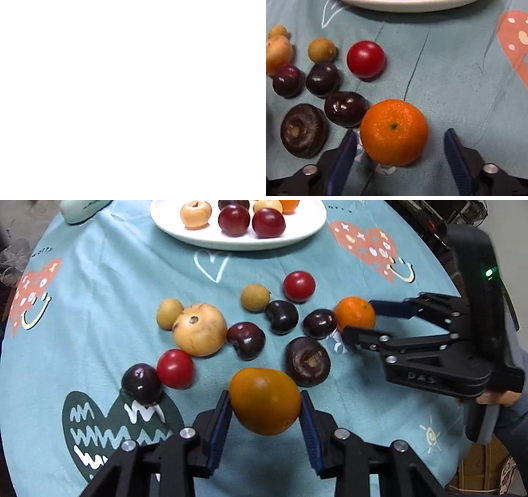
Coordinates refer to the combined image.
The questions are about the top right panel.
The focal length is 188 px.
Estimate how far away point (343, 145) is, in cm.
9.4
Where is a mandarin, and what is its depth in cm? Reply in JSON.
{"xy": [393, 131], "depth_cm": 10.5}
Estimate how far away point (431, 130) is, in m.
0.14
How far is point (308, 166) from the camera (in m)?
0.07
